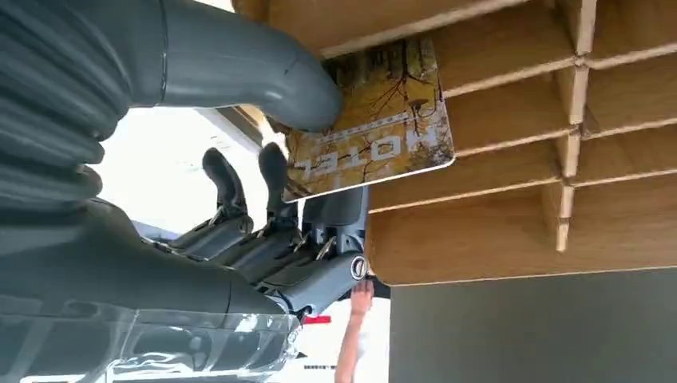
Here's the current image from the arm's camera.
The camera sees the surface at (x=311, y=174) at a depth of 11.7 centimetres.
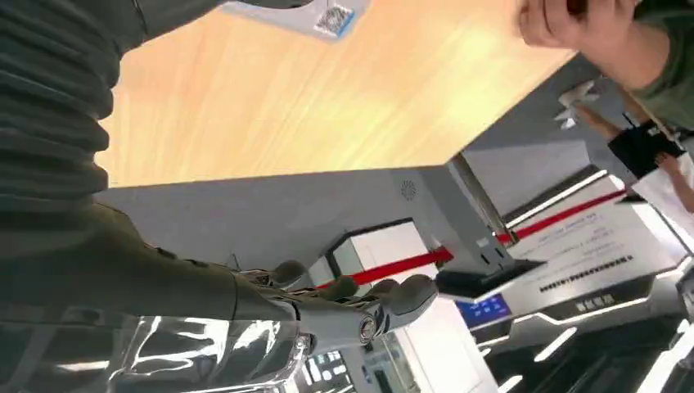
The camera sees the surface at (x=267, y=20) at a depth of 22.8 centimetres.
